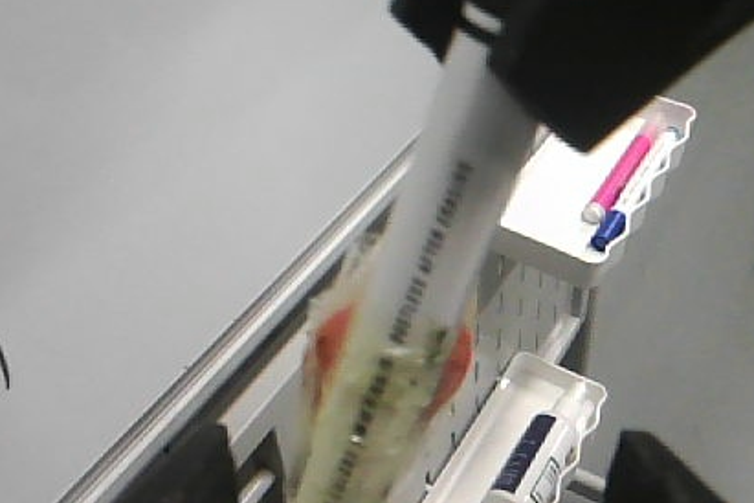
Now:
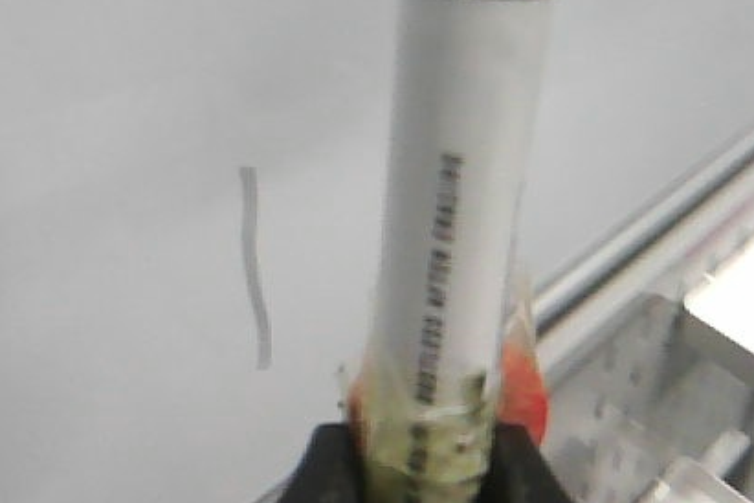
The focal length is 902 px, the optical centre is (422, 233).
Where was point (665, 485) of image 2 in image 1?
[506, 382]
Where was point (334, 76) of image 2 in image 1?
[14, 62]
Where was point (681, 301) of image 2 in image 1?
hidden
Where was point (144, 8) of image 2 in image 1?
out of view
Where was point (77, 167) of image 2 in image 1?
out of view
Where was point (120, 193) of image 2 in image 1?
out of view
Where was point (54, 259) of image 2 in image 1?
out of view
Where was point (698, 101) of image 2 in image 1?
hidden
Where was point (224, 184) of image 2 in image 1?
out of view
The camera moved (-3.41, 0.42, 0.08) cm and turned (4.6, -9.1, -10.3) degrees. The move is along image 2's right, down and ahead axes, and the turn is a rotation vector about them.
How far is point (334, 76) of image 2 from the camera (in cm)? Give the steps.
In image 1: (14, 62)
Lens distortion: small
Without the rotation = (14, 62) rotated by (-4.6, 9.1, 10.3) degrees = (208, 90)
Disparity in x = 208 - 334 = -126 px
Pixels from centre = 208 - 422 = -214 px
Depth = (focal length · move right - pixels from centre · move ahead) / disparity = (902 · (-3.41) - (-214) · 0.08) / (-126) = (-3075.82 - (-17.12)) / (-126) = -3058.7 / (-126) = 24.3 cm
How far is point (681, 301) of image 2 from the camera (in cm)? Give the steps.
In image 1: hidden, so can't triangulate
Estimated depth ≈ 58.1 cm
